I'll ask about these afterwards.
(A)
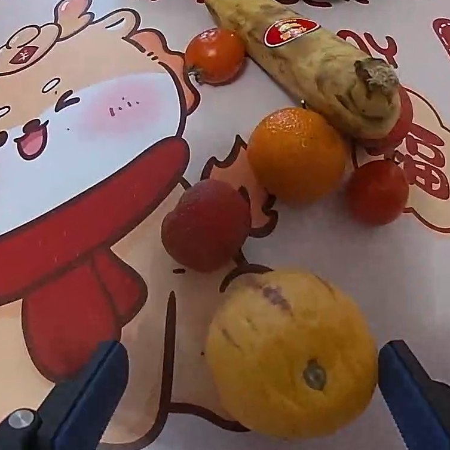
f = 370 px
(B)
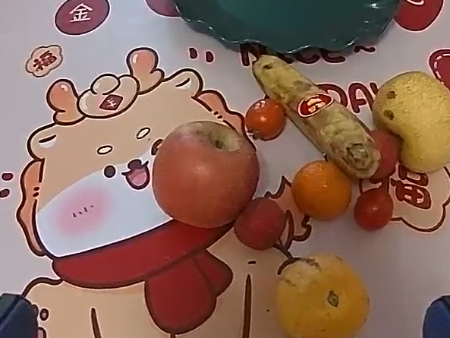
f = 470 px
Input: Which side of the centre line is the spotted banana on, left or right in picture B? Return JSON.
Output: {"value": "right"}
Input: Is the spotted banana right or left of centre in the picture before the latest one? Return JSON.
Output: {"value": "right"}
